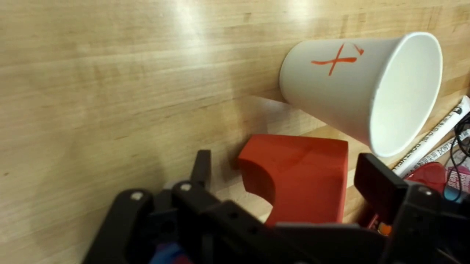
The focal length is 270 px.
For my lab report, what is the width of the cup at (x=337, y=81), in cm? 6.8
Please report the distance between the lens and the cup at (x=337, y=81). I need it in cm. 16.9
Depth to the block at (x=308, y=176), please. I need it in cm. 16.8
